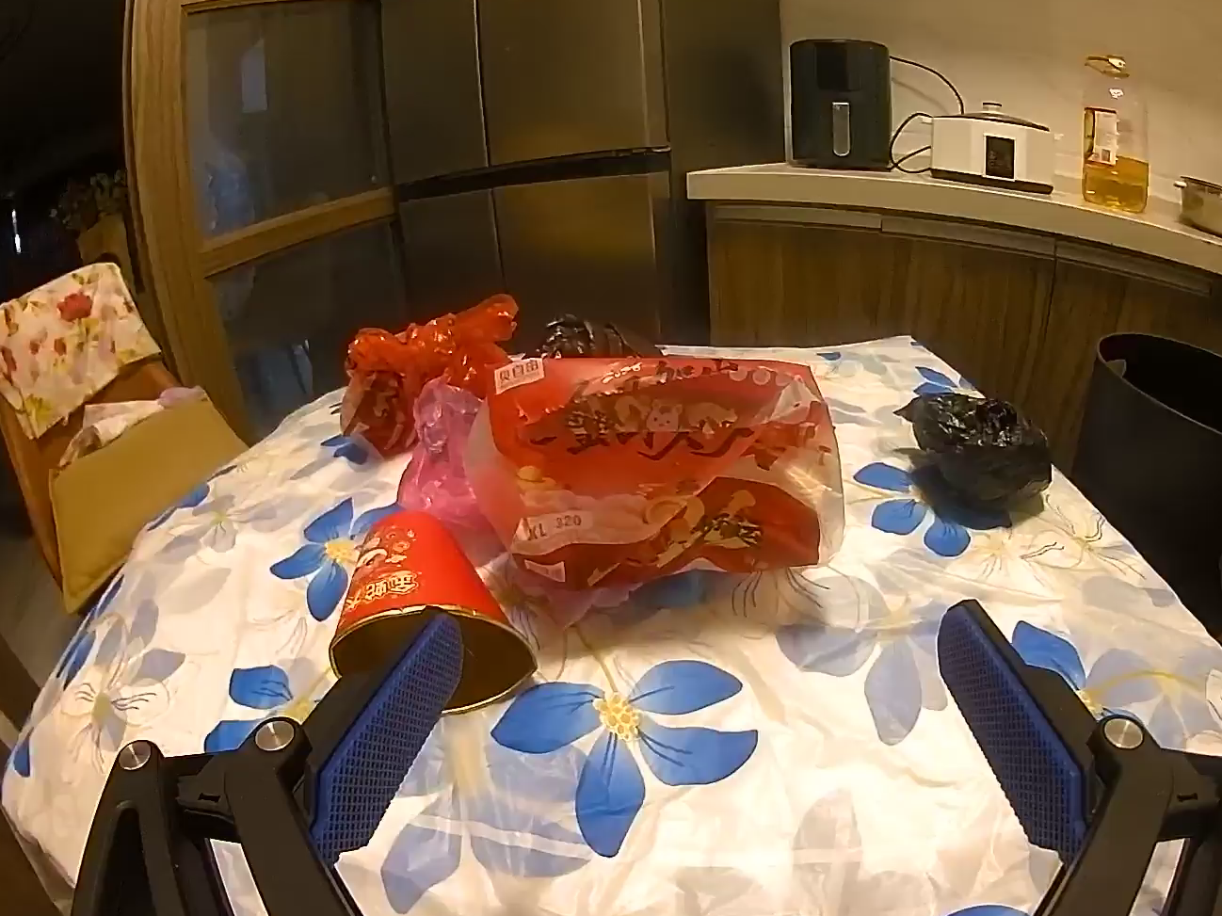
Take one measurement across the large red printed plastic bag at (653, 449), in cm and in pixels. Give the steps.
Physical size ≈ 9.3 cm
Opposite edges: (652, 359), (655, 577)
Size in the image = √((655 − 652)² + (577 − 359)²) = 218 px
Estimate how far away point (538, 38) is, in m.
0.811
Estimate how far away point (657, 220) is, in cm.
92.5
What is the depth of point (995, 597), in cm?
26.5
